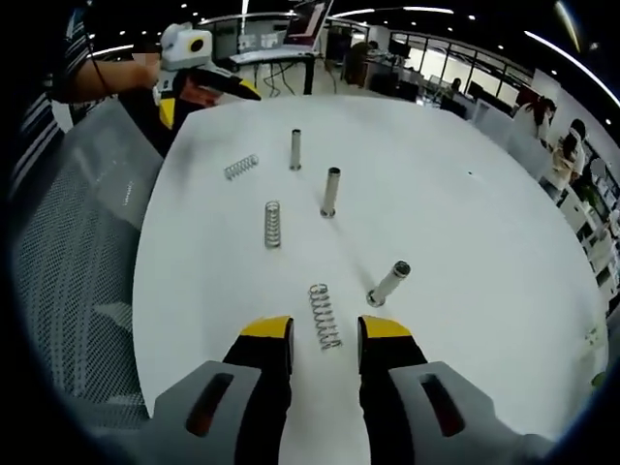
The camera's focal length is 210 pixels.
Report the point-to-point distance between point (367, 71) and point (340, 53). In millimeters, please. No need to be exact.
970 millimeters

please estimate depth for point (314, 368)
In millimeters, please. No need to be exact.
125 millimeters

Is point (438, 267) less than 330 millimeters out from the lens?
yes

